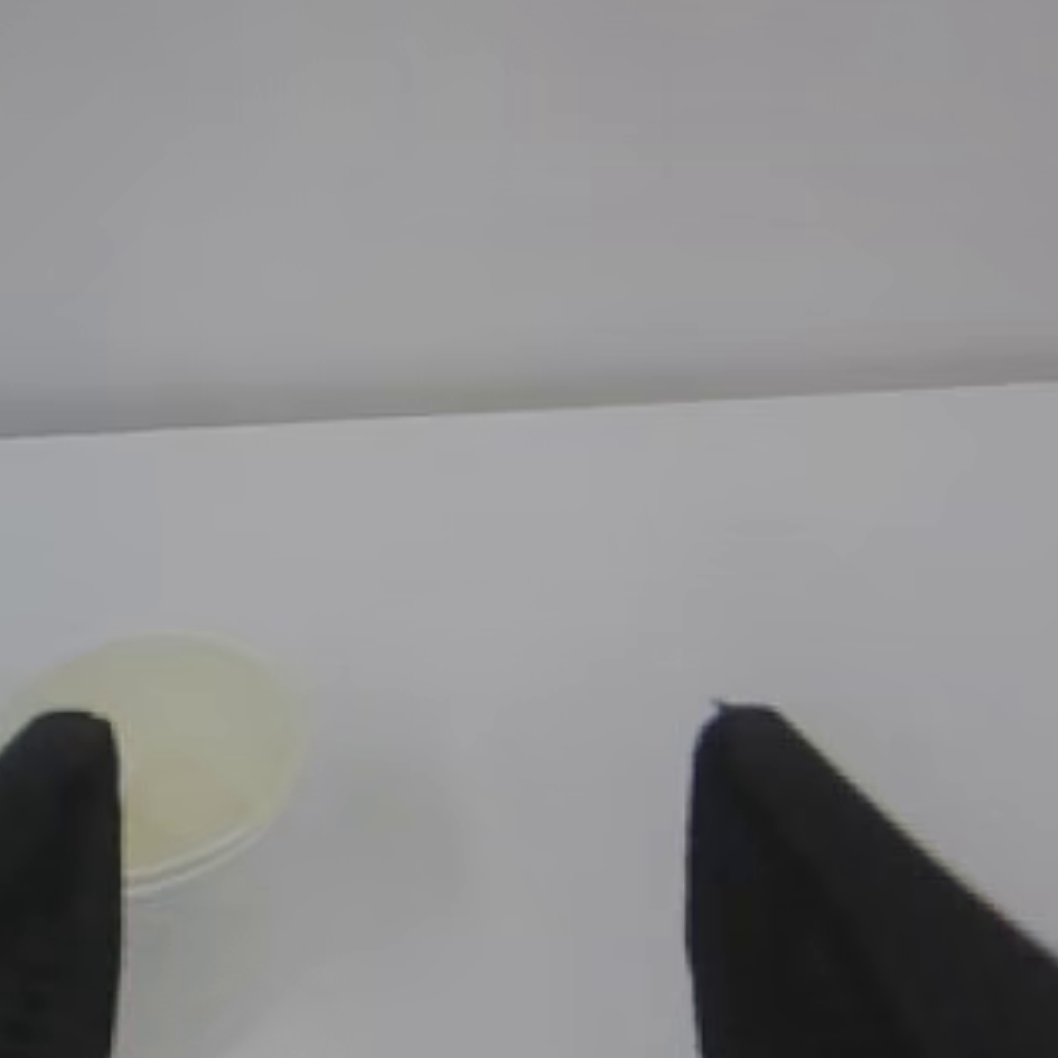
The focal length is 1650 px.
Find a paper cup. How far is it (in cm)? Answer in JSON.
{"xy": [186, 804], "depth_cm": 36.2}
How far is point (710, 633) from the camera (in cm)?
52.9
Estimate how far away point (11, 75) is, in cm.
53.0
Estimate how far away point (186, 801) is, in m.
0.364
